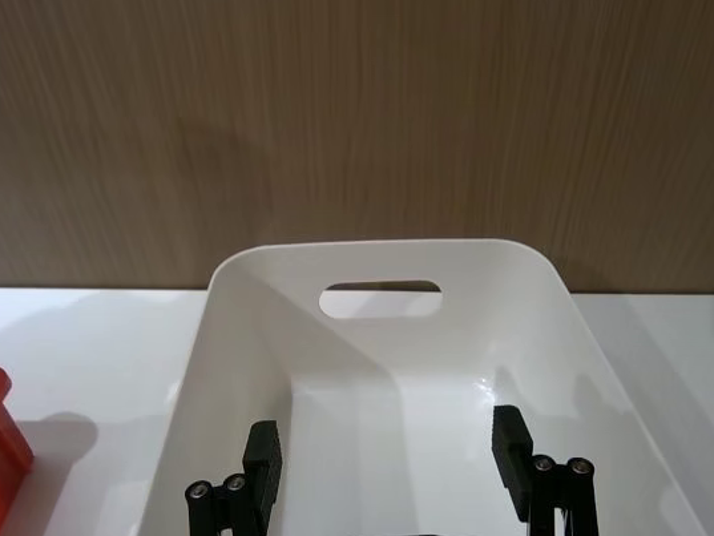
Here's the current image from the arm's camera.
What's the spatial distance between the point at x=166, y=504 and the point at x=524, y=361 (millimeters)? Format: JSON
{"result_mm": 219}
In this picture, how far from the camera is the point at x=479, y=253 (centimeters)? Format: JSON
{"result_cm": 31.0}
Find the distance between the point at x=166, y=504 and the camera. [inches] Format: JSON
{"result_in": 8.0}
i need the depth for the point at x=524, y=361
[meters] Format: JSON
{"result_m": 0.326}
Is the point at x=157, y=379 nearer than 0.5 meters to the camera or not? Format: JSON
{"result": true}
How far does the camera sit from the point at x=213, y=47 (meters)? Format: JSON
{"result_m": 0.341}
